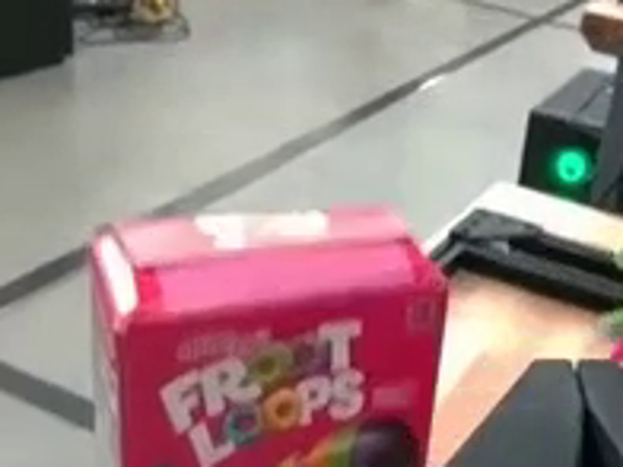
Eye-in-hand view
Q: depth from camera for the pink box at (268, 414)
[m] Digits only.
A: 0.233
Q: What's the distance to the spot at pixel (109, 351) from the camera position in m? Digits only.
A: 0.224
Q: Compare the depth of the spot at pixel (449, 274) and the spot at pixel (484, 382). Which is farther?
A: spot at pixel (449, 274)
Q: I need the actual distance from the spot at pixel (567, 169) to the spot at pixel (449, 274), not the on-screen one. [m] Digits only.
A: 1.506
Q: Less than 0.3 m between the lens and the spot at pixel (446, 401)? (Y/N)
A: N
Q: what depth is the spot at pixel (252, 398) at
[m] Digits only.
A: 0.230
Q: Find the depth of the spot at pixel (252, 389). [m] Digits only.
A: 0.229
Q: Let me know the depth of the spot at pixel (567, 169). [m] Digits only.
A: 2.216
